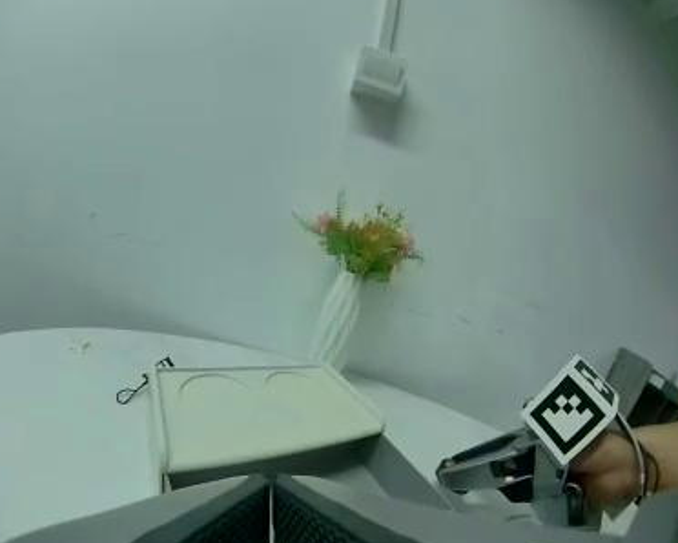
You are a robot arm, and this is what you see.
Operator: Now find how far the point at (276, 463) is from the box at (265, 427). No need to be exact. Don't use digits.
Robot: Thirty-seven millimetres
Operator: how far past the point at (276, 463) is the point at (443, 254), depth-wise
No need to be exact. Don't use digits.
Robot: Three hundred seventy-eight millimetres
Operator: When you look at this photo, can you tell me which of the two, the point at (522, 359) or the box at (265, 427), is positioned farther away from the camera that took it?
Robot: The point at (522, 359)
